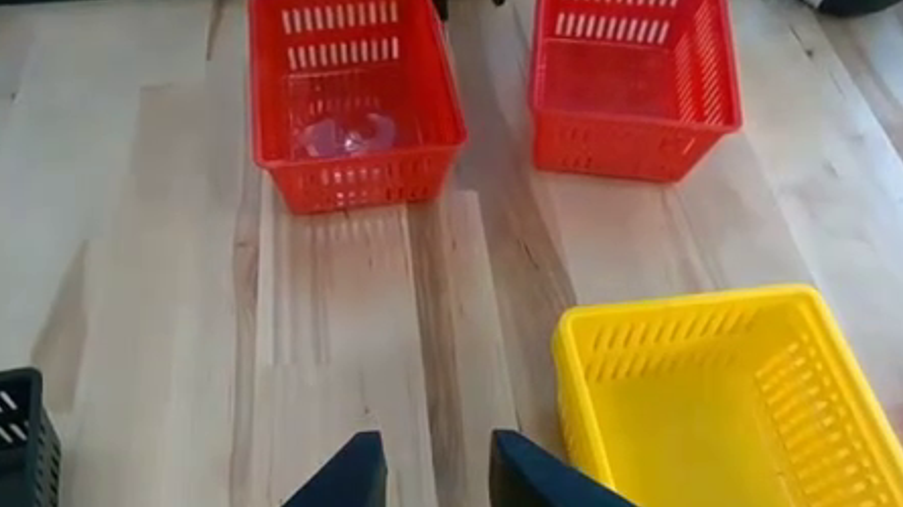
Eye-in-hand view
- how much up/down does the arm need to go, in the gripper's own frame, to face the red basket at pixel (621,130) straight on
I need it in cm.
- Up 4 centimetres
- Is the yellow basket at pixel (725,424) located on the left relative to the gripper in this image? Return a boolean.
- False
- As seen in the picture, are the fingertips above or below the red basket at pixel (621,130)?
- Below
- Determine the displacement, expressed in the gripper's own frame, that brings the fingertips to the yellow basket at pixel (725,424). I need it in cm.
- Right 16 centimetres, then down 9 centimetres, then forward 19 centimetres
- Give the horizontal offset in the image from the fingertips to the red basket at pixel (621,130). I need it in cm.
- Right 12 centimetres
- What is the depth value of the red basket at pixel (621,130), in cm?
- 36 centimetres
